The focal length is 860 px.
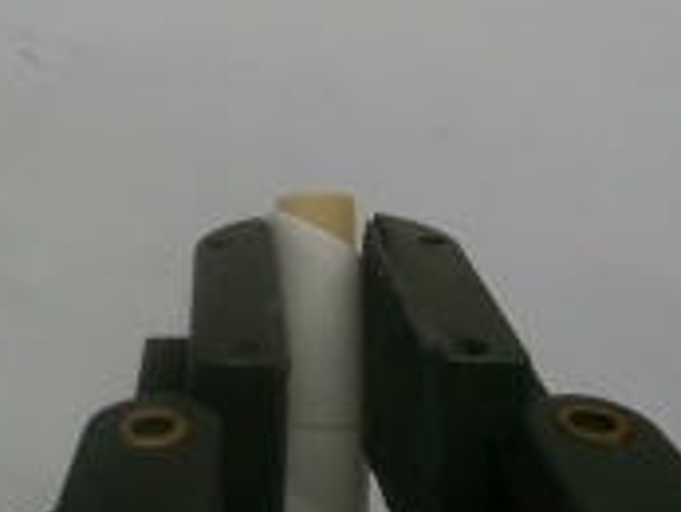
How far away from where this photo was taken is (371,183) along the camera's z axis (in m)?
0.25

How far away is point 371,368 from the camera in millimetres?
96

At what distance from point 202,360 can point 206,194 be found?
0.17 m

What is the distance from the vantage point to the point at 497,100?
0.862ft

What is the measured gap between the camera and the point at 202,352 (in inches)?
3.09

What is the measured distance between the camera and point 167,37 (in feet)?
0.90

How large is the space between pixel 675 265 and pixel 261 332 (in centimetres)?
18.0

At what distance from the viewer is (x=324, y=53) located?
271mm

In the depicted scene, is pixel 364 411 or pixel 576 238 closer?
pixel 364 411

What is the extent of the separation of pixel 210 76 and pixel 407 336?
19.8cm

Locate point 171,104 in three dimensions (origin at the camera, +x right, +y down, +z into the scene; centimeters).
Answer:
(-5.2, -4.7, 25.8)

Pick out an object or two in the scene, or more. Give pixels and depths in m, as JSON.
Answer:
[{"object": "white pencil", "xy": [316, 344], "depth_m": 0.097}]

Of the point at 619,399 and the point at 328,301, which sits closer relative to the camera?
the point at 328,301

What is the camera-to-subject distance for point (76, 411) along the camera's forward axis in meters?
0.21

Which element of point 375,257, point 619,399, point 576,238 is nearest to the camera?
point 375,257

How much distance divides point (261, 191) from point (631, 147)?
0.11 meters

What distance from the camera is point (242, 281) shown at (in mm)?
92

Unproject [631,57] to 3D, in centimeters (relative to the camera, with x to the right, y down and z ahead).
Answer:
(8.8, -6.1, 27.3)
